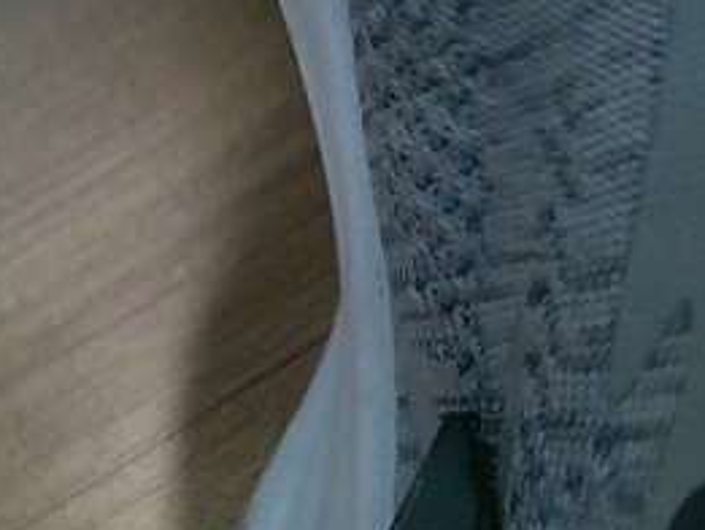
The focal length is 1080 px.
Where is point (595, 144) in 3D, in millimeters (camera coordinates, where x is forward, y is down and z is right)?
(72, -8, 17)

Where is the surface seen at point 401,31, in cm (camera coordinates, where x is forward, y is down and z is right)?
(9.2, -2.0, 0.4)

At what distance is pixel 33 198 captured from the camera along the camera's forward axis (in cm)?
17.2

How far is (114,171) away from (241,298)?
0.100 ft

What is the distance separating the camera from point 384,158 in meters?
0.10

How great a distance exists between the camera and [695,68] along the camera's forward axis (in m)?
0.07

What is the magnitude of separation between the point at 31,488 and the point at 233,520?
0.116 ft

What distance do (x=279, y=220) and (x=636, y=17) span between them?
0.382ft

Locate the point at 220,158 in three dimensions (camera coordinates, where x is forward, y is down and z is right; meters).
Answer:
(0.176, -0.018, -0.021)

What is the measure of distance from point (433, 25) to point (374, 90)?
0.01 meters

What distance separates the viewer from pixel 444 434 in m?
0.09

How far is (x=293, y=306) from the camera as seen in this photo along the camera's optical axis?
187 millimetres

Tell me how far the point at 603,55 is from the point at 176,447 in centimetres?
13.6

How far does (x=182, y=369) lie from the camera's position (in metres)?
0.19

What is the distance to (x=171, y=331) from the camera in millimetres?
184

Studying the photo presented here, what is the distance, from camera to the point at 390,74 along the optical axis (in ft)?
0.31

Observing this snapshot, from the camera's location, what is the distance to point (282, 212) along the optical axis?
0.18 metres
